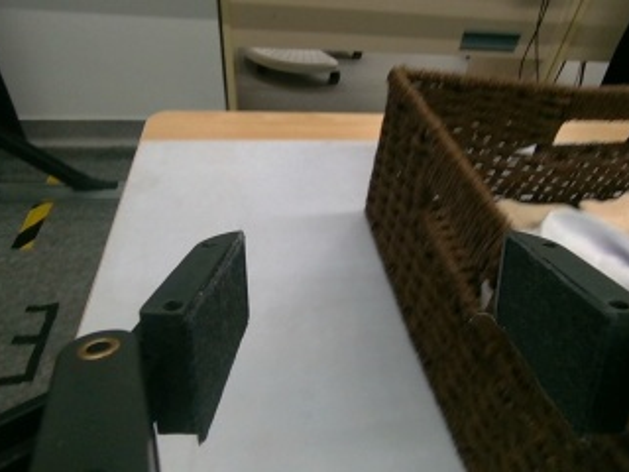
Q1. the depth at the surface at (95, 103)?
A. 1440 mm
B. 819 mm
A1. A. 1440 mm

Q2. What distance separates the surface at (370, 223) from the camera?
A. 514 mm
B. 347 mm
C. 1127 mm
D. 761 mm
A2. B. 347 mm

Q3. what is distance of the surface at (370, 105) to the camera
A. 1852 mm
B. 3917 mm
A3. A. 1852 mm

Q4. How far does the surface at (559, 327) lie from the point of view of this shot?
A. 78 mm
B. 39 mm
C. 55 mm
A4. A. 78 mm

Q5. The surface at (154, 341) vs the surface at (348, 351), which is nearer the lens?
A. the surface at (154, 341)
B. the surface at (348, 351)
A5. A. the surface at (154, 341)

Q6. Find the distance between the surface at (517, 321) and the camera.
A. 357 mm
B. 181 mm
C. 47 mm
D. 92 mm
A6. D. 92 mm

